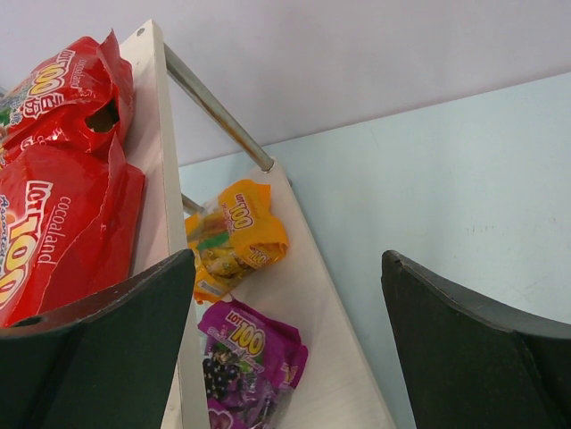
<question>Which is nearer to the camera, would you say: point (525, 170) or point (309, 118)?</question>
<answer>Point (525, 170).</answer>
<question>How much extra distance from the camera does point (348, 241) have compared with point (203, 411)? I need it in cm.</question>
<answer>About 39.7 cm.</answer>
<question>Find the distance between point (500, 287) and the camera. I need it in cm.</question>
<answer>About 40.9 cm.</answer>
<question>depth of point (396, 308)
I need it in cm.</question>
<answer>About 12.9 cm.</answer>
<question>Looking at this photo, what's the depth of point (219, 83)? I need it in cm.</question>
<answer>About 62.3 cm.</answer>
